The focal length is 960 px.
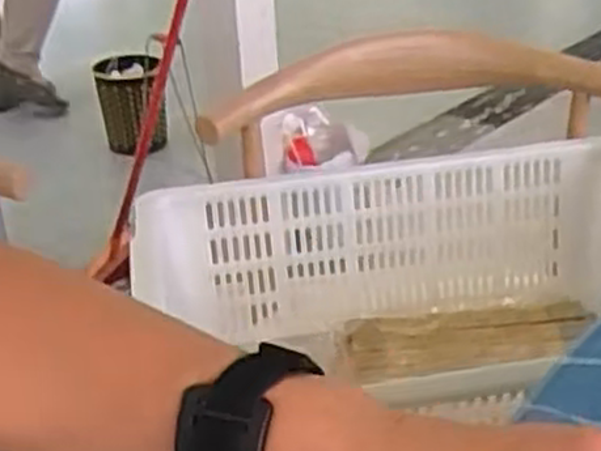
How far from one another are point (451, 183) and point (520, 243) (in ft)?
0.389

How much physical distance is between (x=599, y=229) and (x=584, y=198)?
4.3cm

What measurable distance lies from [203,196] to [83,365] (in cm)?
65.4

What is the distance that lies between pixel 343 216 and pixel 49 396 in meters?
0.684

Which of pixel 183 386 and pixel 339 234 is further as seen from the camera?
pixel 339 234

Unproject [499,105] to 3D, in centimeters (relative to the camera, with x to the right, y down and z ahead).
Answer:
(59.7, -36.1, 287.0)

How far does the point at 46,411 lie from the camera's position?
0.388 m

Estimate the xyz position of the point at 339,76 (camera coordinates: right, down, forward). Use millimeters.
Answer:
(46, -171, 1112)

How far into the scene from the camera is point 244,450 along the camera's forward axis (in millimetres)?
349

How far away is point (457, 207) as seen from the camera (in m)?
1.067

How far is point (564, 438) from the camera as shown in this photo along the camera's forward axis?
32.1 cm

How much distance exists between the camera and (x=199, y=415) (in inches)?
13.86

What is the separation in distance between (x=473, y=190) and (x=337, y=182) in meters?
0.155

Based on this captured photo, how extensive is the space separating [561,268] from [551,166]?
0.438ft

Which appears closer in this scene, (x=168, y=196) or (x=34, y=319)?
(x=34, y=319)

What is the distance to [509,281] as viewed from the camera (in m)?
1.133

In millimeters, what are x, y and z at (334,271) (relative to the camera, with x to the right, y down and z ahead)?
(39, 52, 1090)

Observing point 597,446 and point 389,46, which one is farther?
point 389,46

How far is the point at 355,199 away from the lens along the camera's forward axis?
1.041 metres

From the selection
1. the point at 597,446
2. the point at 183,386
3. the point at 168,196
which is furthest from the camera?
the point at 168,196

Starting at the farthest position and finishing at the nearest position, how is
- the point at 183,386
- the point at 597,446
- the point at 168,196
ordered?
1. the point at 168,196
2. the point at 183,386
3. the point at 597,446

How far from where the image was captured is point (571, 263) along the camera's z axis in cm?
110.8

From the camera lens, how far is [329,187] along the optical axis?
1.029 metres
